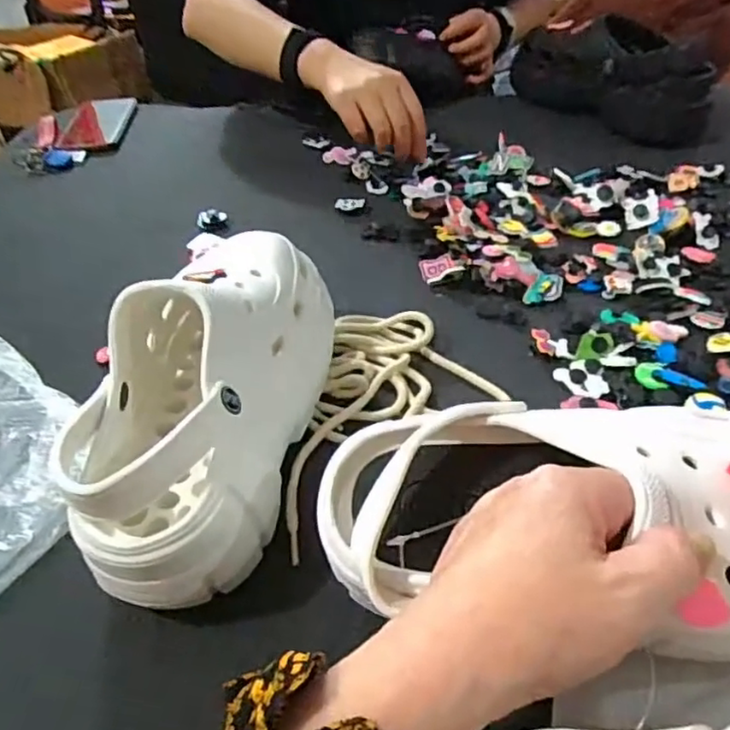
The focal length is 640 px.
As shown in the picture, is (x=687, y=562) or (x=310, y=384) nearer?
(x=687, y=562)

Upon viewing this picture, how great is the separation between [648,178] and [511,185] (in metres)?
0.135

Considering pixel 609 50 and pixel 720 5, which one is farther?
pixel 720 5

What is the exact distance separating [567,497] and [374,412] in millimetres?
225

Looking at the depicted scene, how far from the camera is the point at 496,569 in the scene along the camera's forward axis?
0.203 meters

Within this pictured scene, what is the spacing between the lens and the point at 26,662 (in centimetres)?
37.7

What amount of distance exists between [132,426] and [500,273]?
0.309 m

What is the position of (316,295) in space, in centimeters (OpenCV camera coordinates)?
(-3.3, -4.8, 44.0)

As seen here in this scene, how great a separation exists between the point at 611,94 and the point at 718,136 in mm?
181

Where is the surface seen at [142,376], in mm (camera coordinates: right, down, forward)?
(-129, 7, 374)

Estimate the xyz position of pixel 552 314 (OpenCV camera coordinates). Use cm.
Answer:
(14.6, -3.9, 50.0)

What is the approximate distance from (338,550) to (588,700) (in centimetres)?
13.2

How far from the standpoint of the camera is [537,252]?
0.565 m

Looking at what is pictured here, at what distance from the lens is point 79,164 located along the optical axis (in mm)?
759

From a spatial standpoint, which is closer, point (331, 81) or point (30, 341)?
point (30, 341)

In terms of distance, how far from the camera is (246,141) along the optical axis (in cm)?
76.8

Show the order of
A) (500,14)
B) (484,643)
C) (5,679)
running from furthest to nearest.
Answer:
(500,14) > (5,679) > (484,643)

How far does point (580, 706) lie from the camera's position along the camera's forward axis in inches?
11.37

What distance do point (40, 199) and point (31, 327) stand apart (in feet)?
0.833

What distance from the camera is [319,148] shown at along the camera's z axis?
74.8cm

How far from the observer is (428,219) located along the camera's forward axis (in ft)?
2.028

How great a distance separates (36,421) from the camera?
16.99 inches

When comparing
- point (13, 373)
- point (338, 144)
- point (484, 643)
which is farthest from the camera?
point (338, 144)
